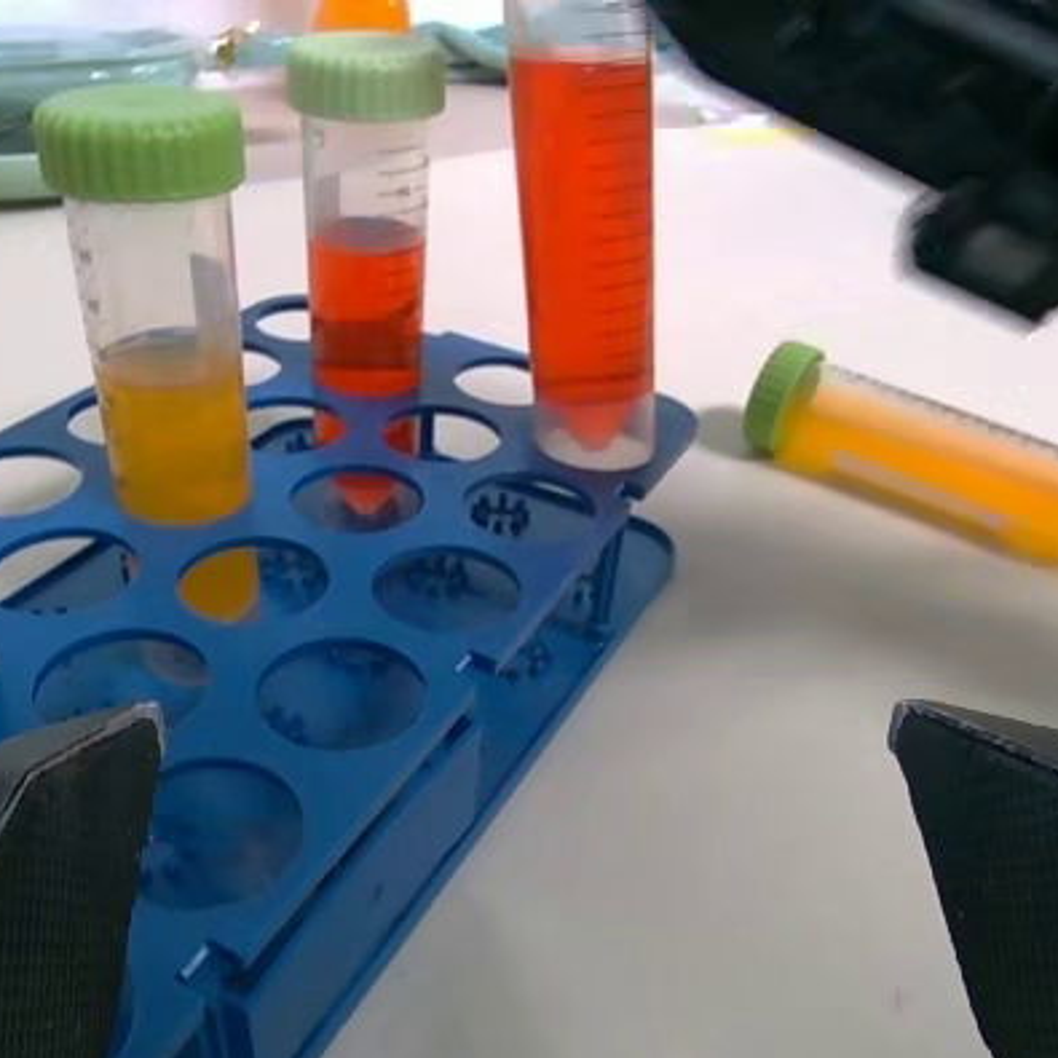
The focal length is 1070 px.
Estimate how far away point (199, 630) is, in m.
0.19
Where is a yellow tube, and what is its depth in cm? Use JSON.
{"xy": [952, 456], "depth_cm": 30.4}
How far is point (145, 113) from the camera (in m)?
0.17
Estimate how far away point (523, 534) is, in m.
0.23
